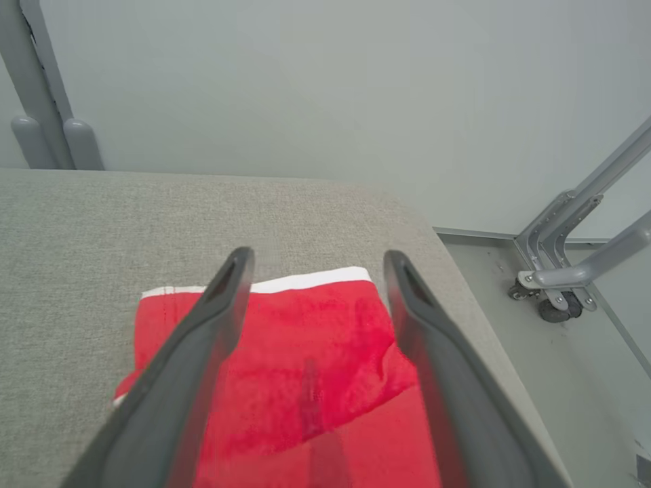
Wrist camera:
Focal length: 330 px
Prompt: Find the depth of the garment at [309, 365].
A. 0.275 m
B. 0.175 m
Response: B. 0.175 m

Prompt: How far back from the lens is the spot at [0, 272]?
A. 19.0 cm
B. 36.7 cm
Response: A. 19.0 cm

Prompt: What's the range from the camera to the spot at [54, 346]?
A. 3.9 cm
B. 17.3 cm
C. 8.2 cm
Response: B. 17.3 cm

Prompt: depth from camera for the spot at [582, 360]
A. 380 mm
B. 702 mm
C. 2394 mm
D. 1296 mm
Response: B. 702 mm

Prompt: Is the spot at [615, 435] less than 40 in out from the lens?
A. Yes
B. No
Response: A. Yes

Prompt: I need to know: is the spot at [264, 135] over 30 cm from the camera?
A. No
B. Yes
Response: B. Yes

